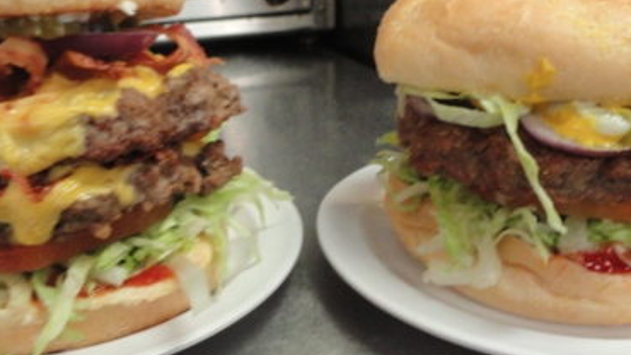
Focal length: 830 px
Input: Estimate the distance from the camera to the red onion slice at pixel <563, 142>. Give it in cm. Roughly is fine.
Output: 24 centimetres
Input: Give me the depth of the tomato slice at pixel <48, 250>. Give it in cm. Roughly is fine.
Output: 24 centimetres
